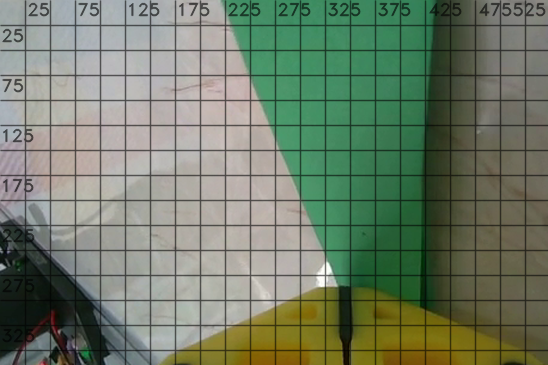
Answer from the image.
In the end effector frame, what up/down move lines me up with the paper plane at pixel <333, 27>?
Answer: up: 5.5 centimeters
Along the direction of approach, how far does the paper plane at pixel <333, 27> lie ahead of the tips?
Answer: 0.6 centimeters
